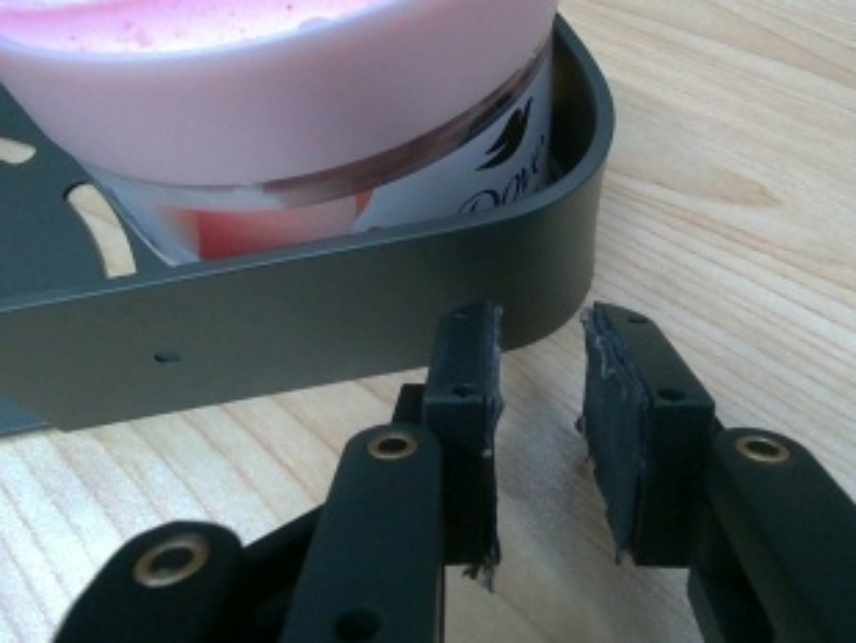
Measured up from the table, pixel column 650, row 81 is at 0.0 cm.
